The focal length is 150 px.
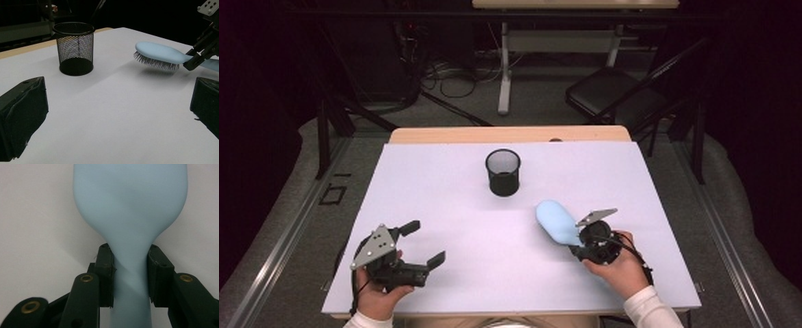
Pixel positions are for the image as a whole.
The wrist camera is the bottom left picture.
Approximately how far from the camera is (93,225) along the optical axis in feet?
0.250

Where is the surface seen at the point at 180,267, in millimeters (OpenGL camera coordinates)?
(63, -19, -130)

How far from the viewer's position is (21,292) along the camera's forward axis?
0.131m

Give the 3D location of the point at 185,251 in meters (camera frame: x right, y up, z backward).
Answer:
(0.070, -0.005, -0.133)

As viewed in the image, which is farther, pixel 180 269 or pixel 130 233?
pixel 180 269

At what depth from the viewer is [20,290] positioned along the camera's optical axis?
0.132m

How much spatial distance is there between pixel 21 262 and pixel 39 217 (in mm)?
46

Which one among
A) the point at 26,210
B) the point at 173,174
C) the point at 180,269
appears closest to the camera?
the point at 173,174

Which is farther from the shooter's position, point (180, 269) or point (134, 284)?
point (180, 269)

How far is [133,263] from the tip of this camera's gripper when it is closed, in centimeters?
3.7

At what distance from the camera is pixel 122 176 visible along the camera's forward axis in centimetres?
6.9

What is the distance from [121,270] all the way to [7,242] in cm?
12.4

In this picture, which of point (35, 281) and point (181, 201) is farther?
point (35, 281)

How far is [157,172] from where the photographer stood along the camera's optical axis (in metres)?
0.068

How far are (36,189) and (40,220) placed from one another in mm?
36

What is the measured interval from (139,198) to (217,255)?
108 mm

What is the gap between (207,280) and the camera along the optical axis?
12.6 centimetres

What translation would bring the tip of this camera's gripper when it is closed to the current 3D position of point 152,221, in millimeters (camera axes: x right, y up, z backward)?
(8, 18, 39)

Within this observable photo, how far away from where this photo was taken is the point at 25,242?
0.142 meters

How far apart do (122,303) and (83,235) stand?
0.083 meters

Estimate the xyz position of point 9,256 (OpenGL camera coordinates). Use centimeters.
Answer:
(-9.2, -0.9, -14.0)

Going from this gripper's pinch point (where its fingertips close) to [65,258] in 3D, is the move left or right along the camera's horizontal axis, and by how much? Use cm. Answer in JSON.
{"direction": "left", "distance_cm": 5.2}

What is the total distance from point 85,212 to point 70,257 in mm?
71

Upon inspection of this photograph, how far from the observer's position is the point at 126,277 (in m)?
0.076

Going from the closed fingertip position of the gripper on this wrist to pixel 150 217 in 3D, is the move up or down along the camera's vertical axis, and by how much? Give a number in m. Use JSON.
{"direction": "up", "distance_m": 0.021}

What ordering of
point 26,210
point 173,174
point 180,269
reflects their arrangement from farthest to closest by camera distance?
1. point 26,210
2. point 180,269
3. point 173,174

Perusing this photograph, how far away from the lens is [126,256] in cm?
7.5
